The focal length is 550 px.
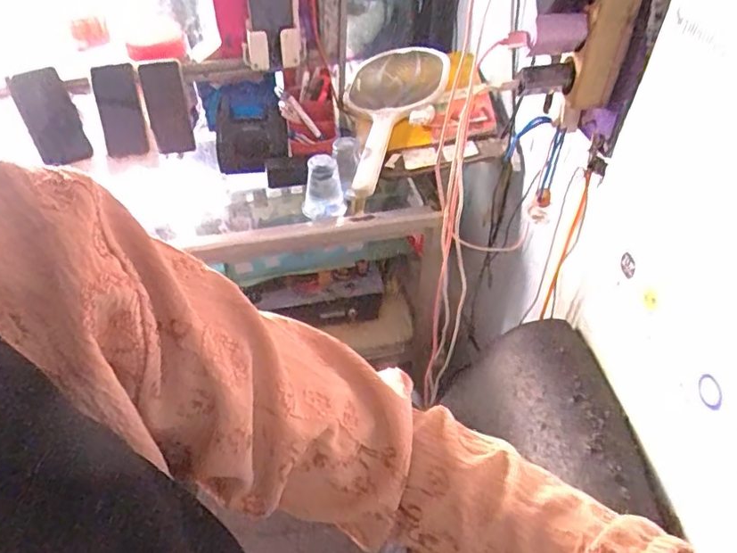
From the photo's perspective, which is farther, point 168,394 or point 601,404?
point 601,404

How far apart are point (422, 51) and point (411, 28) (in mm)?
209

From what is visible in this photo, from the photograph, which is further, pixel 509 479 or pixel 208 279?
pixel 509 479

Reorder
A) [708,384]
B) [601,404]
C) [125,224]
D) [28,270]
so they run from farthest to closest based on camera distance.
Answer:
1. [601,404]
2. [708,384]
3. [125,224]
4. [28,270]

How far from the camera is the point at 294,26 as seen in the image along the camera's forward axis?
1025 millimetres

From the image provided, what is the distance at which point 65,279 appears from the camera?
0.19 m

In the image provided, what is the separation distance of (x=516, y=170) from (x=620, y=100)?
376 mm

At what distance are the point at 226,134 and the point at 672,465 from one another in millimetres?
878

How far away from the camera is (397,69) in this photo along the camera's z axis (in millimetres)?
1209

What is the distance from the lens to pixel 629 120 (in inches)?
21.21

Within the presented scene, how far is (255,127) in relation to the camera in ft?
3.31

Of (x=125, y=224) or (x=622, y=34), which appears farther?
(x=622, y=34)

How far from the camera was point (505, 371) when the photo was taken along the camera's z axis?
0.72 meters

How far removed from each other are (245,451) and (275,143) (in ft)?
2.70

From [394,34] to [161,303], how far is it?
1.36 meters

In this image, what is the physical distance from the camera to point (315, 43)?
1.07m

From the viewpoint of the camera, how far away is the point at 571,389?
2.049 feet

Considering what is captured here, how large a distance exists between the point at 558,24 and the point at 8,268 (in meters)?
0.53

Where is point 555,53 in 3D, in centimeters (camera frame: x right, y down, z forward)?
(19.1, -22.7, 56.8)

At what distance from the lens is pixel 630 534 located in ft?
0.92

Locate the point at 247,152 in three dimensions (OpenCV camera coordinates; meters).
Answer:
(-0.222, -0.226, 1.000)

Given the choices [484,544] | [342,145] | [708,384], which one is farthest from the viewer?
[342,145]

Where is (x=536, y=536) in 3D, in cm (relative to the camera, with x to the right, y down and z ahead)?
(8.9, 13.8, 29.4)
